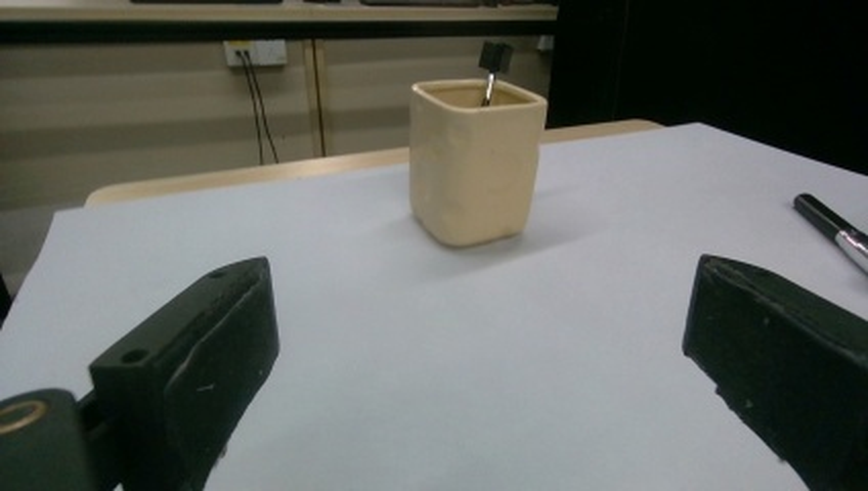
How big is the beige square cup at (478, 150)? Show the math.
Physical size: about 13.2 cm
Endpoints: (478, 80), (478, 242)
Size in the image = 242 - 80 = 162 px
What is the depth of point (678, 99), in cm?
127.8
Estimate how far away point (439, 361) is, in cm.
24.7
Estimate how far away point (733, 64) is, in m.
1.107
